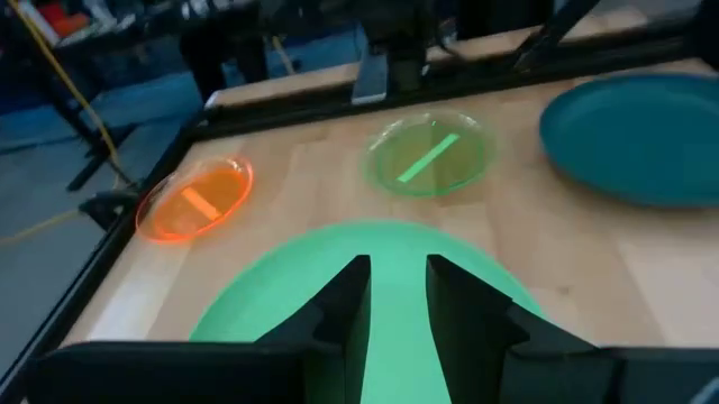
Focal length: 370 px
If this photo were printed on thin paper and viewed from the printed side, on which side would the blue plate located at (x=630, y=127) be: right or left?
Right

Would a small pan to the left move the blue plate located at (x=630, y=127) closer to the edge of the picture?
Yes

